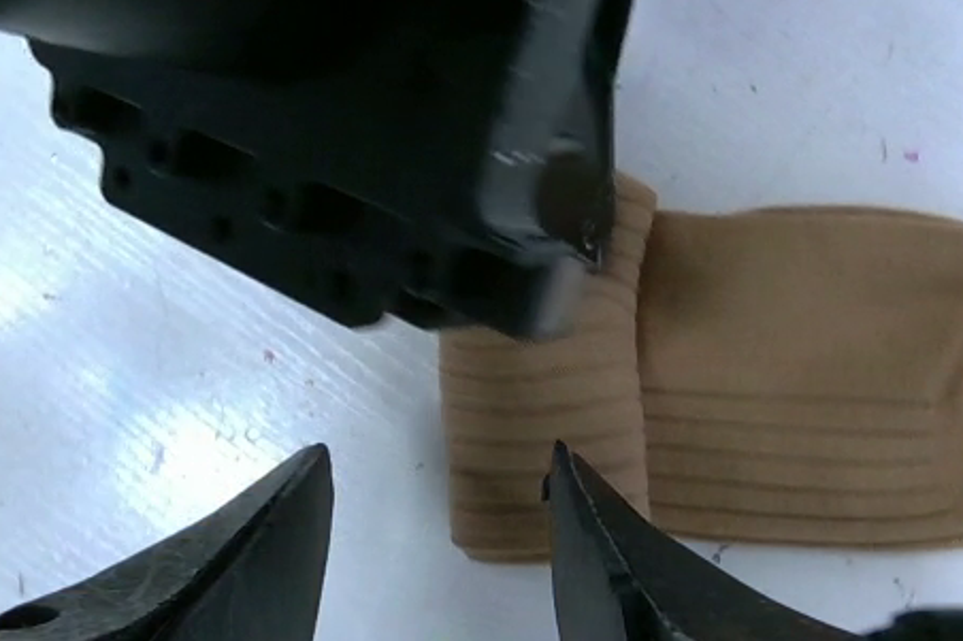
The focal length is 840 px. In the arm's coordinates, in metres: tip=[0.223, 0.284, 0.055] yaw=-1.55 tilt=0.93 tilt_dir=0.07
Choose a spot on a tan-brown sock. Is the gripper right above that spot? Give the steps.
Tan-brown sock: pixel (514, 395)
Spot straight below the gripper: (451, 462)
Error right in the image ≈ 0.013 m
Error up in the image ≈ 0.014 m
Image right, in the arm's axes = (cos(yaw), sin(yaw)) = (cos(-1.55), sin(-1.55)) = (0.021, -1.000)
Image up, in the arm's axes = (-sin(yaw), cos(yaw)) = (1.000, 0.021)
Move = error right × image right + error up × image up = 0.013 × (0.021, -1.000) + 0.014 × (1.000, 0.021) = (0.014, -0.013) m
Goal = tip + move = (0.223, 0.284) + (0.014, -0.013) = (0.237, 0.271) m
Distance to move = √(0.014² + (-0.013)²) = 0.019 m
Lined up (within 0.02 m)? 0.019 < 0.02, so yes
